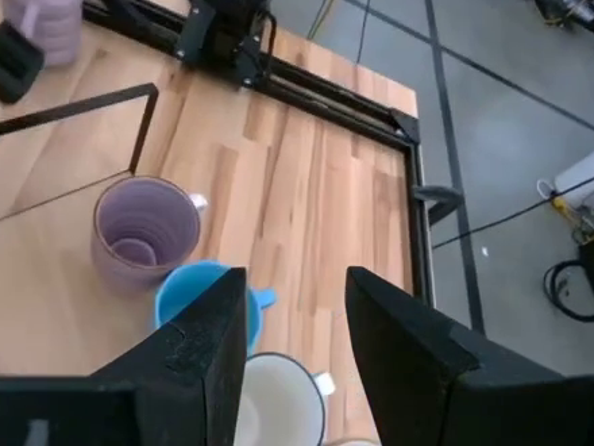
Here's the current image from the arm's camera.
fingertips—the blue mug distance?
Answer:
27.1 cm
